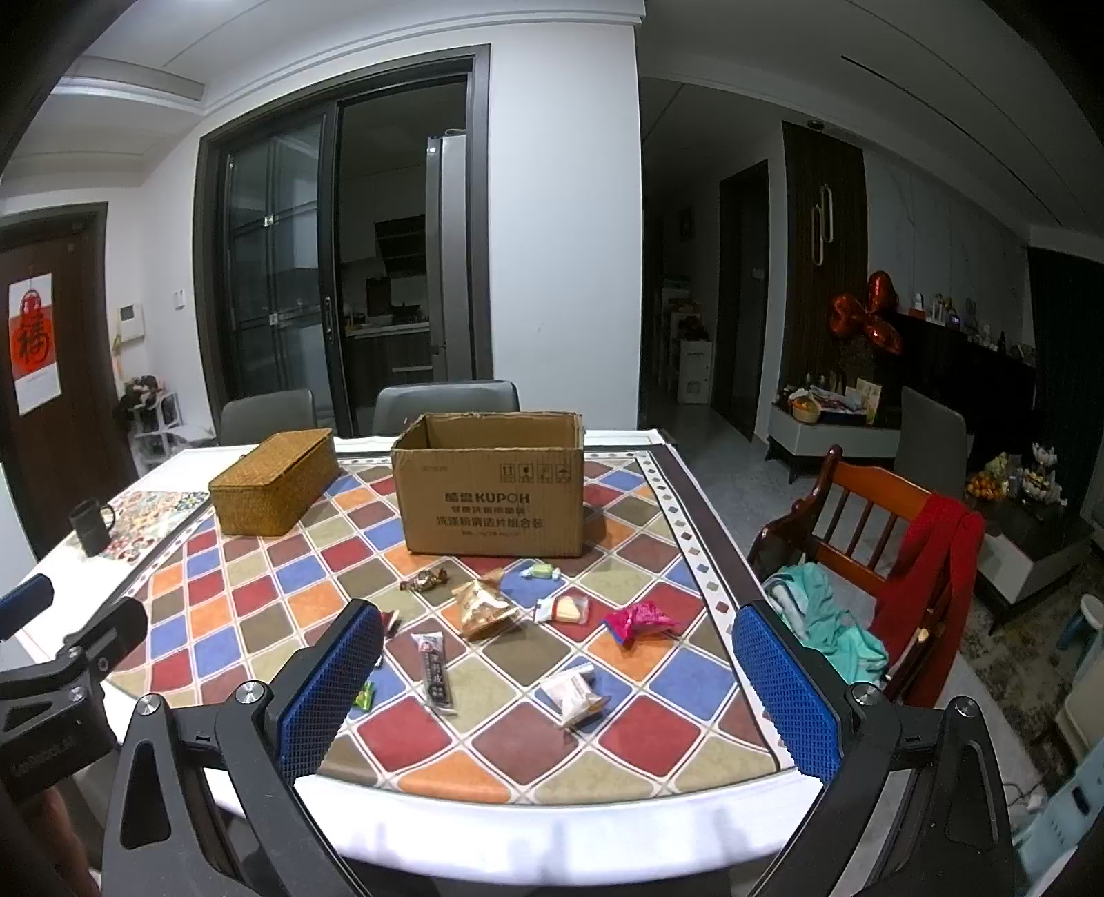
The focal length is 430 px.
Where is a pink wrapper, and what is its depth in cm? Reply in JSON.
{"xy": [639, 619], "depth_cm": 38.8}
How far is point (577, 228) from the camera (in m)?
1.399
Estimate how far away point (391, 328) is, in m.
3.339
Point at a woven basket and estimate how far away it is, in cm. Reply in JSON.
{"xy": [273, 490], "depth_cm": 54.1}
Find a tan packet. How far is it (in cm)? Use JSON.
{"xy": [487, 608], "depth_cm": 40.7}
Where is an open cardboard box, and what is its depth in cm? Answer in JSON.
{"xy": [490, 511], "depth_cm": 49.9}
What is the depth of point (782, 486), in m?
2.248
